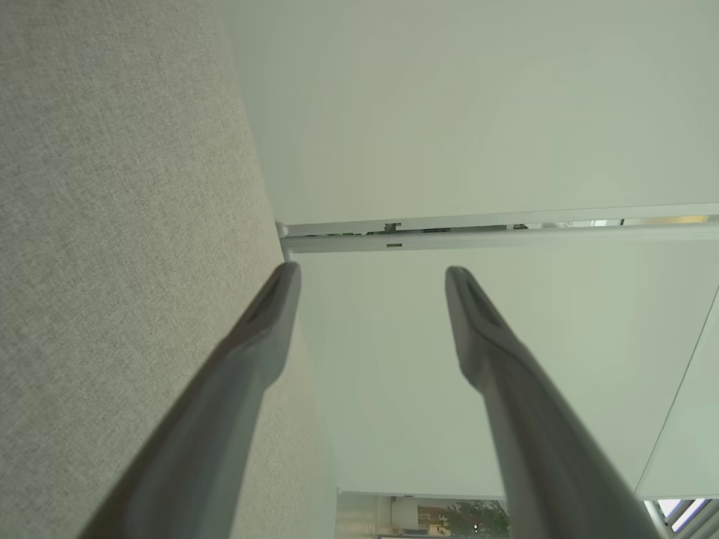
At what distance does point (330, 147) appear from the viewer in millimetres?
737

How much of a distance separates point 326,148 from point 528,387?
727 mm

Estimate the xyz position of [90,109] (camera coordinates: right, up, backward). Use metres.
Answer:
(-0.135, 0.080, -0.177)

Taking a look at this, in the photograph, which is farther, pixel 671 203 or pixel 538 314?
pixel 538 314

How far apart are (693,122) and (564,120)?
0.759 ft

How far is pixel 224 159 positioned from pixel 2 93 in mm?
174

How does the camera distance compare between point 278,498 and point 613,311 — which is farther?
point 613,311

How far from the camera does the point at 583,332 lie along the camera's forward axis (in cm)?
89.4

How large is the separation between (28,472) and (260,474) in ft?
0.777

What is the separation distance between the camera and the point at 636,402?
97.9 centimetres

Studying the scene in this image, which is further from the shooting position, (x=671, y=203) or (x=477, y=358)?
(x=671, y=203)

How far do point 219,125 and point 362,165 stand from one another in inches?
18.74

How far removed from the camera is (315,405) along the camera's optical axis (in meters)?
0.581

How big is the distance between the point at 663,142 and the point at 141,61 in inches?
33.07

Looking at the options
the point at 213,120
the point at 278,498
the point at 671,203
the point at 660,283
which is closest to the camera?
the point at 213,120

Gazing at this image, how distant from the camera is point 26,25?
14.4cm

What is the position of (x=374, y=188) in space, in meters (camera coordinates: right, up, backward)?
(0.032, 0.174, -0.775)

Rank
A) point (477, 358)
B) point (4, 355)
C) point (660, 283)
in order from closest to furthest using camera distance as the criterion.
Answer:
point (477, 358) → point (4, 355) → point (660, 283)

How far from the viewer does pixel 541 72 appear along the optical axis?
0.625 meters

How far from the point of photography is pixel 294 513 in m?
0.452

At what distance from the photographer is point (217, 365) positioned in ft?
0.241

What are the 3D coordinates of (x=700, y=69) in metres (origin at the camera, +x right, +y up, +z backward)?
(0.584, 0.343, -0.584)

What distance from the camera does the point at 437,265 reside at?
85.4cm
